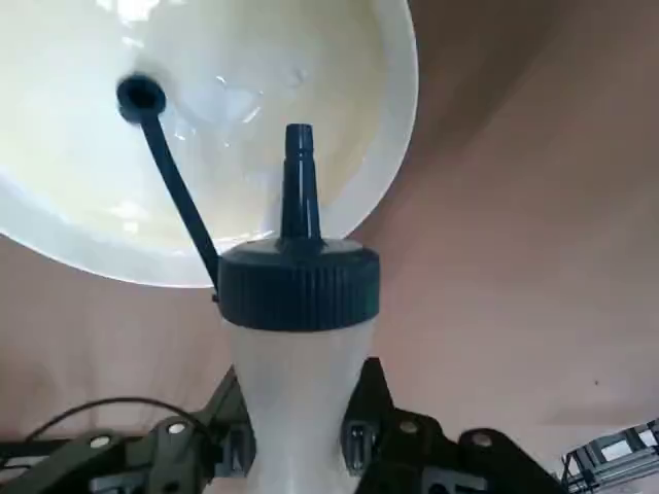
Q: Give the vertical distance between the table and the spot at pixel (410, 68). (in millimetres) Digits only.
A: 26
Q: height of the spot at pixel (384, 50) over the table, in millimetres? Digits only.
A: 18
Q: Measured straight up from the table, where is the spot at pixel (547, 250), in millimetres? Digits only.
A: 0
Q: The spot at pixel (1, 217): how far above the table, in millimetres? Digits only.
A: 23
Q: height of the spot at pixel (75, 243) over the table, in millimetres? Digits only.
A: 19
